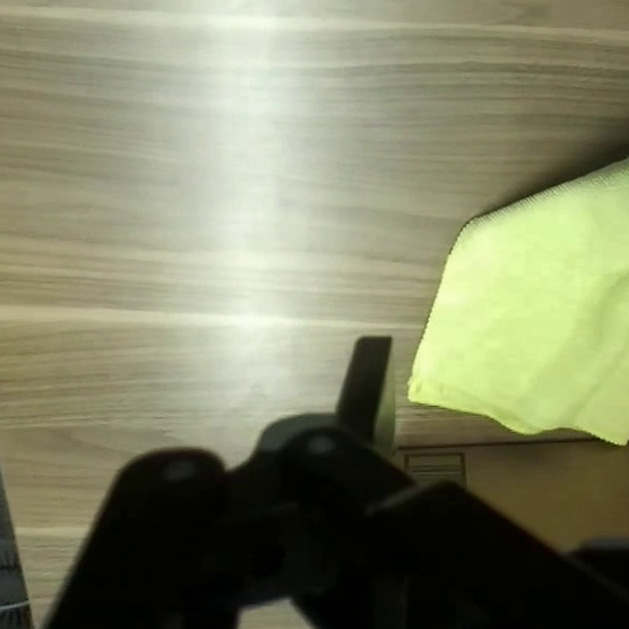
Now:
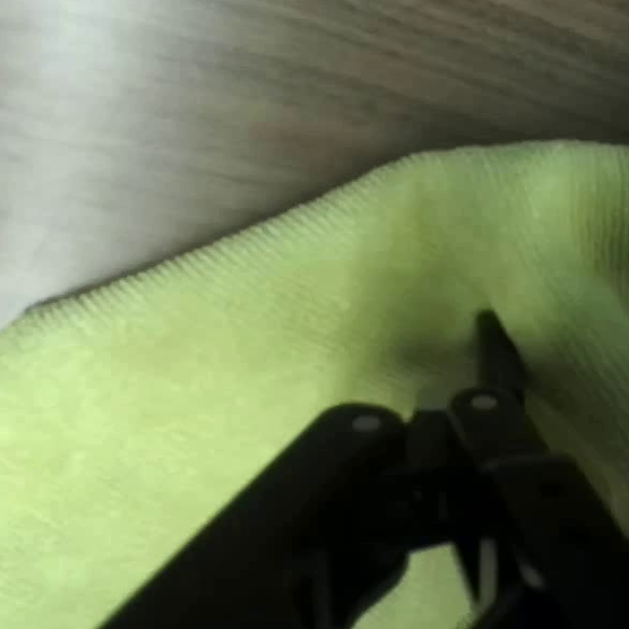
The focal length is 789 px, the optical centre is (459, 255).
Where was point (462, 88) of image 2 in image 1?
[612, 107]
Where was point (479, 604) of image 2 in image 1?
on the gripper
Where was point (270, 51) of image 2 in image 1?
[533, 111]
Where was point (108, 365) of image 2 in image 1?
[495, 240]
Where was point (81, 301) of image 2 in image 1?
[480, 218]
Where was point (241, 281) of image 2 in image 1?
[539, 202]
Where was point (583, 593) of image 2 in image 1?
on the gripper
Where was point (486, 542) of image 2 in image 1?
on the gripper
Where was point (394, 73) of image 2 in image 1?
[583, 107]
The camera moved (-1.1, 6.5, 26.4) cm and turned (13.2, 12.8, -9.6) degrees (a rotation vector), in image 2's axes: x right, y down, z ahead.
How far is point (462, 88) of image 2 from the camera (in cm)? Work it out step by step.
Same point in image 1: (612, 107)
Lens distortion: small
Corrected for the turn = (612, 107) rotated by (-13.2, -12.8, 9.6) degrees = (440, 304)
Disparity in y = 304 - 88 = 216 px
Pixels from centre = 304 - 255 = 49 px
Depth = (focal length * move down - pixels from centre * move ahead) / disparity = (789 * 6.5 - 49 * 26.4) / 216 = (5128.5 - 1293.6) / 216 = 3834.9 / 216 = 17.8 cm
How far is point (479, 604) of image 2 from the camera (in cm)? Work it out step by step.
Same point in image 1: it moves with the camera, so can't triangulate
Depth: about 10.8 cm
